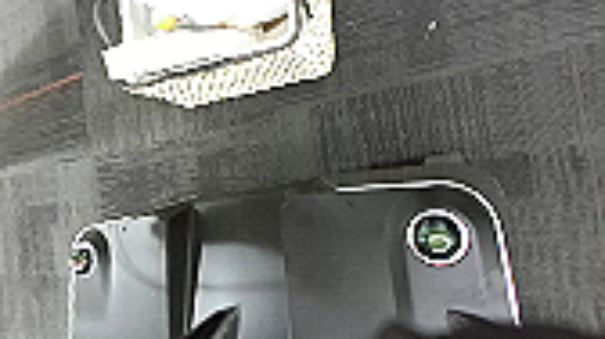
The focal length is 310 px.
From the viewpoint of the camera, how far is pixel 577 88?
0.480 m

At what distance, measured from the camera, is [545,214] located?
1.648 ft

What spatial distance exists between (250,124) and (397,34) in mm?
356

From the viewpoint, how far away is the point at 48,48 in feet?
3.370

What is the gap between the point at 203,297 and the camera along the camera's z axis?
47.2cm

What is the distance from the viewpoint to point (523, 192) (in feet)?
1.684

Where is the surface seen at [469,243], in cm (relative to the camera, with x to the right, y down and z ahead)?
(16.8, 6.8, 29.9)

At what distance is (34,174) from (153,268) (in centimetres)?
92.1

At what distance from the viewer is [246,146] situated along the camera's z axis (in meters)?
0.728

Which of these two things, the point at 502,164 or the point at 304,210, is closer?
the point at 304,210

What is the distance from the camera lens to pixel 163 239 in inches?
18.70

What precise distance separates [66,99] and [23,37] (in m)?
0.334

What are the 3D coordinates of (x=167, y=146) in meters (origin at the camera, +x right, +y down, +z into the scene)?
(-0.332, -0.069, 0.826)

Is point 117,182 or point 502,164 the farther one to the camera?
point 117,182

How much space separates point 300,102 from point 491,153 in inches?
14.48

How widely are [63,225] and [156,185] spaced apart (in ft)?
1.452

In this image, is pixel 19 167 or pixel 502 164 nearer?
pixel 502 164

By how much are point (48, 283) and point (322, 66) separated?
3.778ft

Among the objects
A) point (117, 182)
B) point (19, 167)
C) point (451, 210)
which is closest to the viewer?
point (451, 210)

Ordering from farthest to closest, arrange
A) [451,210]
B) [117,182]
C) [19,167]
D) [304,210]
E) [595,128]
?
[19,167]
[117,182]
[595,128]
[304,210]
[451,210]

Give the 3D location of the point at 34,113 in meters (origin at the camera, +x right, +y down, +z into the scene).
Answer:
(-0.890, -0.201, 1.072)

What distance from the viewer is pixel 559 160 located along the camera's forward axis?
1.616ft

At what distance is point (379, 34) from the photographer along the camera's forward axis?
1.964ft
